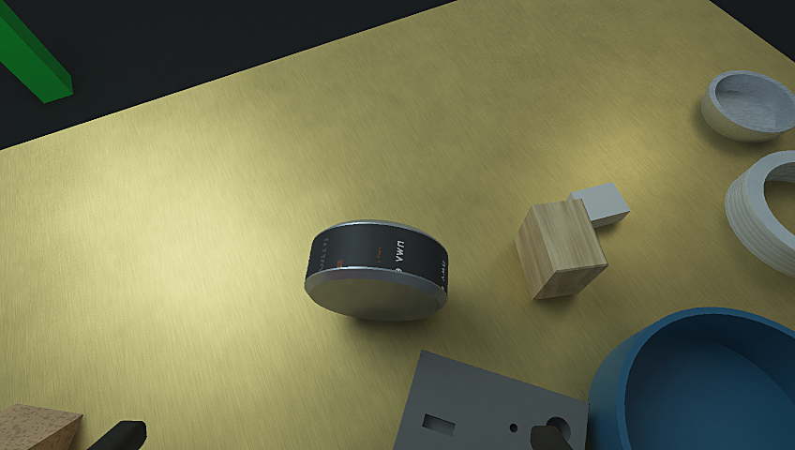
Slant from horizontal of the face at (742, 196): 90 deg
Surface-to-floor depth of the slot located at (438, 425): 0.6 cm
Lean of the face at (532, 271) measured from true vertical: 0 deg
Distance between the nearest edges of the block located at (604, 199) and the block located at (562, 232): 1.7 cm
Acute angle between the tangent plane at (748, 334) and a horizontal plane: 89 deg
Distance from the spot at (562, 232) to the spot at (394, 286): 11.2 cm
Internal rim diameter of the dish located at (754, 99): 6.1 cm
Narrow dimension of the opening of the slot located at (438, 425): 0.7 cm
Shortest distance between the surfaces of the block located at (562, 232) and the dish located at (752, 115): 17.7 cm
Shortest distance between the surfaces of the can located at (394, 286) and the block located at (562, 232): 5.8 cm
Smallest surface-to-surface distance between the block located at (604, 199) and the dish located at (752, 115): 12.0 cm
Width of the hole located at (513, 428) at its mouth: 0.4 cm
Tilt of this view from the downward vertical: 28 deg
